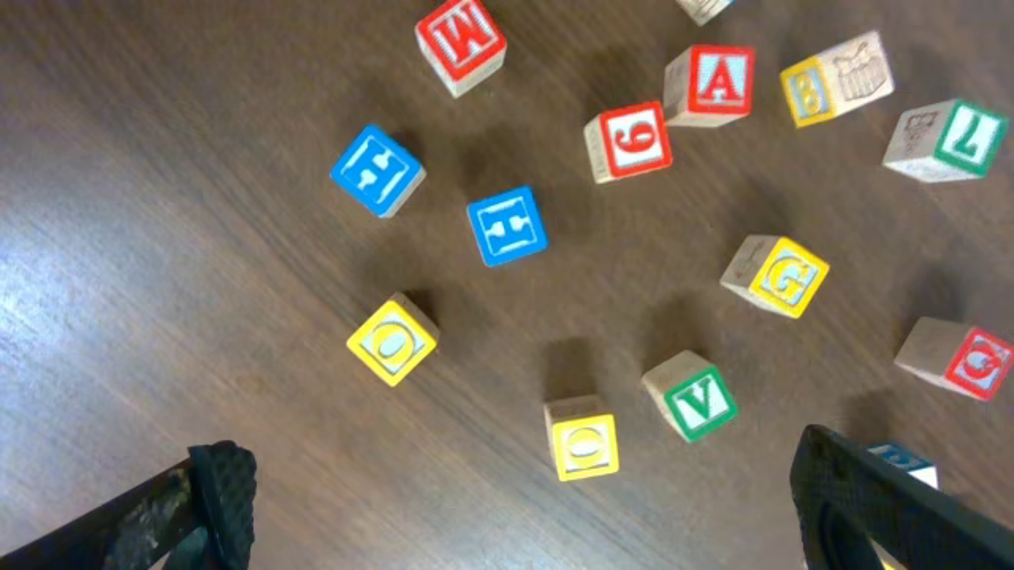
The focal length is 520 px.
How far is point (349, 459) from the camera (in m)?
0.275
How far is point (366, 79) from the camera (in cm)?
25.4
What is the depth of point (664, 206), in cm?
27.1
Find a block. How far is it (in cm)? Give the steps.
Pixel: (840, 79)
Edge pixels: (825, 50), (850, 110)
Apparent span = √((850 − 825)² + (110 − 50)²) = 65 px
Physical span ≈ 3.1 cm
Depth = focal length × physical span ÷ apparent span = 520 × 3.1 ÷ 65 = 24.8 cm
